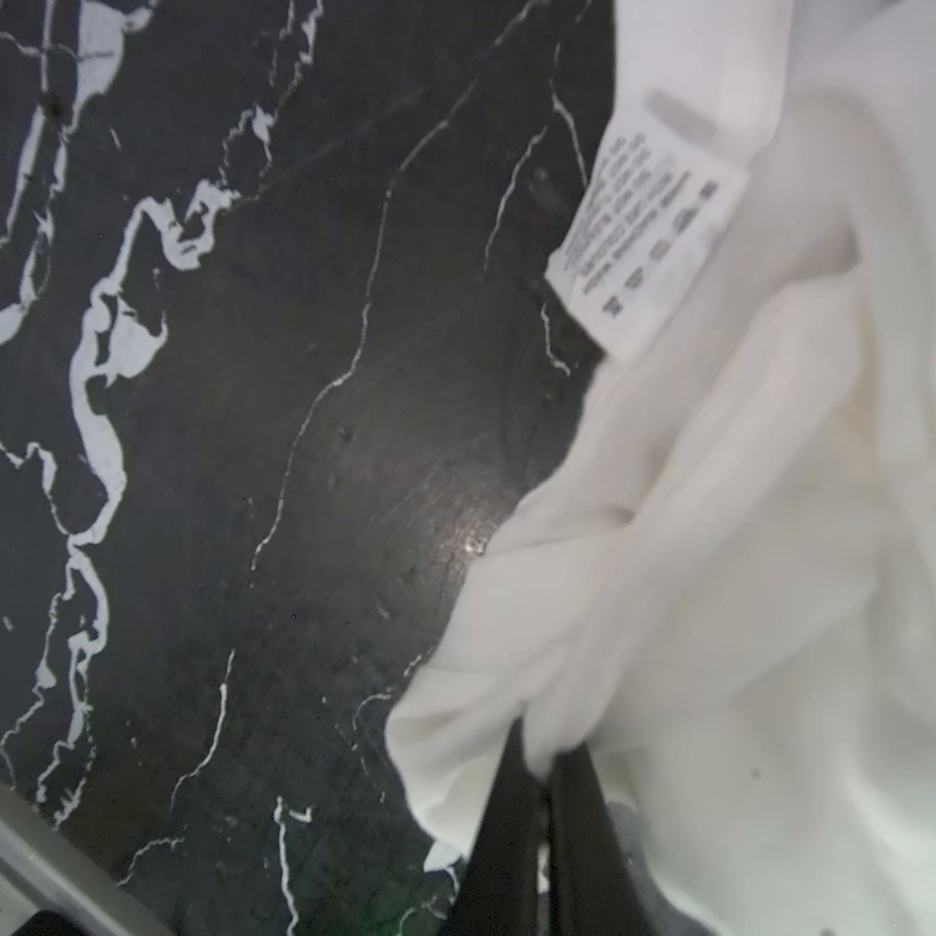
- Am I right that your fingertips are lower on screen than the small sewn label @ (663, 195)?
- yes
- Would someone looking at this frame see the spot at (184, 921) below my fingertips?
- yes
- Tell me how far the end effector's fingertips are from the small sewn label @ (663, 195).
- ~9.2 centimeters
